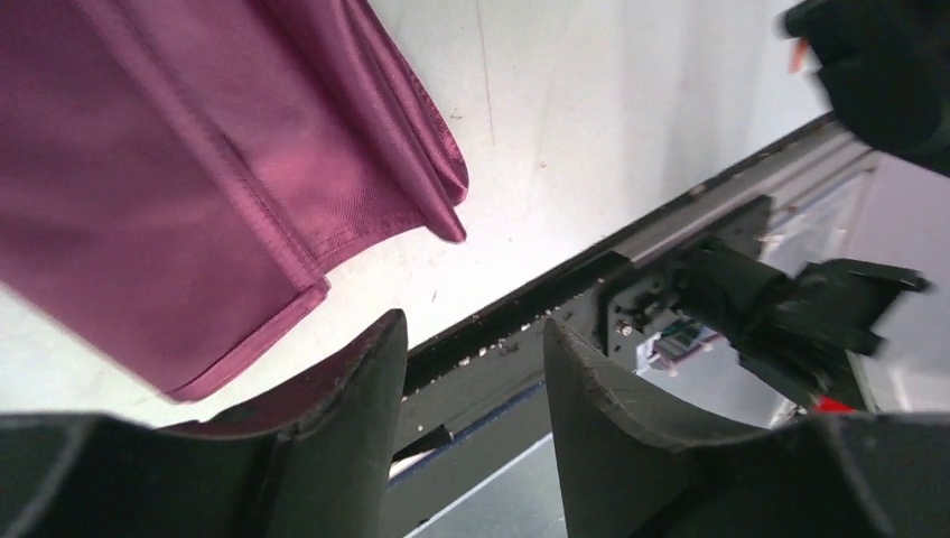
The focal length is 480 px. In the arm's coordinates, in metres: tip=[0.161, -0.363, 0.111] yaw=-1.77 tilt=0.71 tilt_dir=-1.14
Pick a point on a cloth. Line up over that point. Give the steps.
Cloth: pixel (229, 146)
Going straight down, the gripper lands at: (360, 235)
Error right in the image ~ -0.044 m
Error up in the image ~ 0.045 m
Image right, in the arm's axes = (cos(yaw), sin(yaw)) = (cos(-1.77), sin(-1.77)) = (-0.198, -0.980)
Image up, in the arm's axes = (-sin(yaw), cos(yaw)) = (0.980, -0.198)
Move = error right * image right + error up * image up = -0.044 * (-0.198, -0.980) + 0.045 * (0.980, -0.198) = (0.053, 0.034) m
Goal = tip + move = (0.161, -0.363) + (0.053, 0.034) = (0.214, -0.329) m
Distance to move = sqrt(0.053**2 + 0.034**2) = 0.063 m
Lined up before moving (within 0.02 m)? 0.063 >= 0.02, so no
